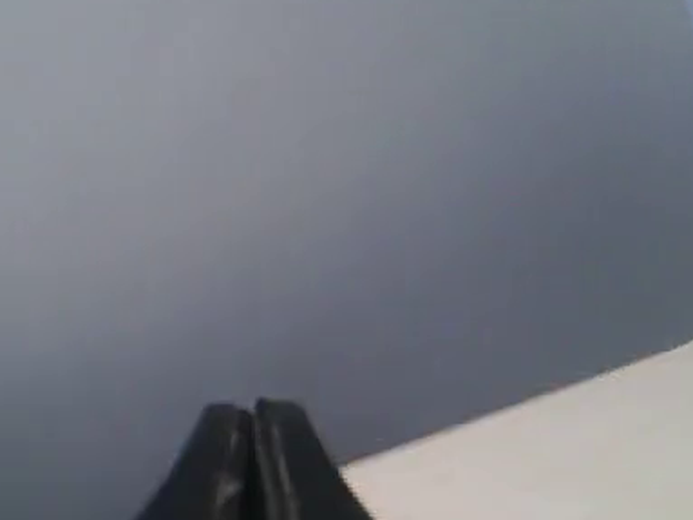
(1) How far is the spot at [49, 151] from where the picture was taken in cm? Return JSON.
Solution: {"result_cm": 79.6}
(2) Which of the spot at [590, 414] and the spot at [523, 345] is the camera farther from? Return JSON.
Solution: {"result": "spot at [523, 345]"}
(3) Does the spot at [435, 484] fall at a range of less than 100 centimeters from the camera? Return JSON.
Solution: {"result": true}
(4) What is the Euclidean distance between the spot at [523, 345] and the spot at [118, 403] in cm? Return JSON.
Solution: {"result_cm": 40.4}
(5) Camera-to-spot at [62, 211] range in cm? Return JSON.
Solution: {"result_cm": 81.1}
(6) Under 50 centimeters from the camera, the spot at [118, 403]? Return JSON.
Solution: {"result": false}
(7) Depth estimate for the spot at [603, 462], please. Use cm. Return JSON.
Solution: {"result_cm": 62.0}
